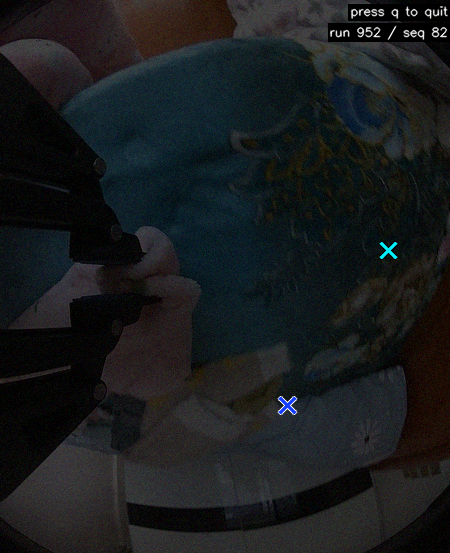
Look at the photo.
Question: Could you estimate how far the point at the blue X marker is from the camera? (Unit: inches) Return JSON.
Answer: {"result_in": 20.0}

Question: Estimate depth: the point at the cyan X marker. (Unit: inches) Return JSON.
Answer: {"result_in": 8.4}

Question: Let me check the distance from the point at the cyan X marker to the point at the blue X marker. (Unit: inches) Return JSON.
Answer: {"result_in": 20.0}

